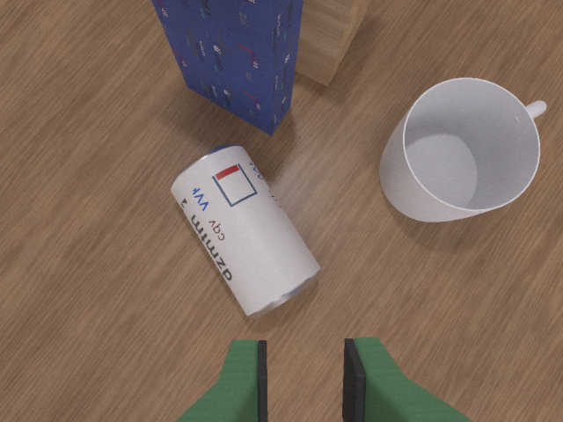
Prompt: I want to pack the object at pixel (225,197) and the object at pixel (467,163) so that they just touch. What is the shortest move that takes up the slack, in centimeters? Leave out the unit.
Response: 8.2

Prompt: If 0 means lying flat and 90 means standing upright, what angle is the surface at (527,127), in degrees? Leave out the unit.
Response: 90

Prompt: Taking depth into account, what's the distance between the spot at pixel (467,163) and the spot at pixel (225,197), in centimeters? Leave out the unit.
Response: 21.9

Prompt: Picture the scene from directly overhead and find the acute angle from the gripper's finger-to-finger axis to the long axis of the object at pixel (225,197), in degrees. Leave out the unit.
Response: 58

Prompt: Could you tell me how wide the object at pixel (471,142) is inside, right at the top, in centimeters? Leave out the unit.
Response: 9.3

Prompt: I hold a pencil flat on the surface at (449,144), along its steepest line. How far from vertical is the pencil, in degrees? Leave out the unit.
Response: 90

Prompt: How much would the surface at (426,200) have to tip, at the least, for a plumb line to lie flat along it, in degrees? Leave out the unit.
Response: 0

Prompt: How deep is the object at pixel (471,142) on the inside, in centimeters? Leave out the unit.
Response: 8.4

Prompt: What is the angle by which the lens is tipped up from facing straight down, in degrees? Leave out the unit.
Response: 9

